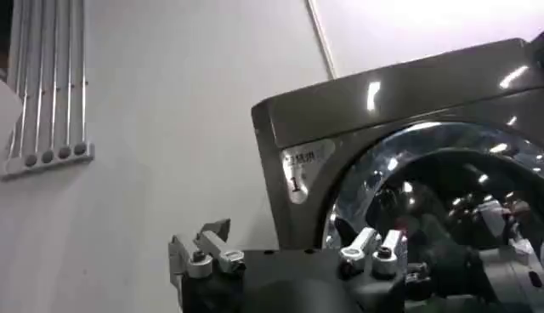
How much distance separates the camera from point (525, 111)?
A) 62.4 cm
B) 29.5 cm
A
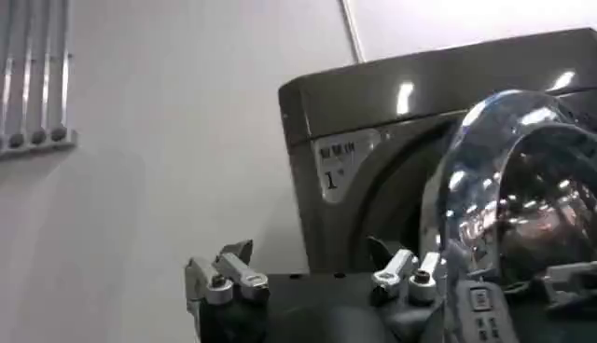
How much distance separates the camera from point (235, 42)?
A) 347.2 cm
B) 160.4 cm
B
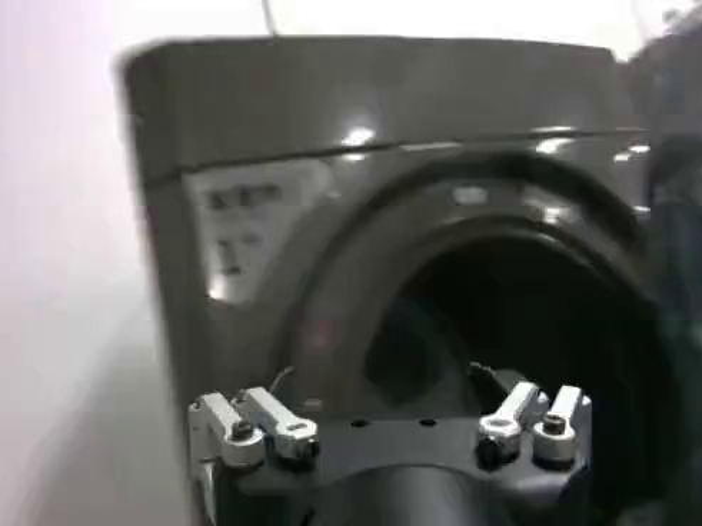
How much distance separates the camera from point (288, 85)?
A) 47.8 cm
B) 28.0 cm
A
